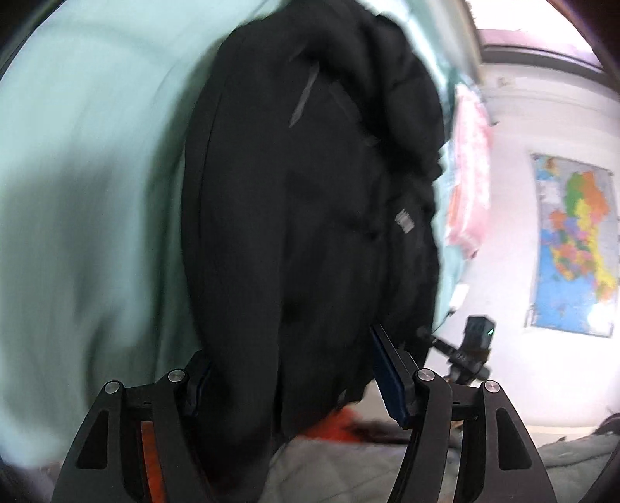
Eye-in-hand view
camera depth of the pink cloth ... 29 inches
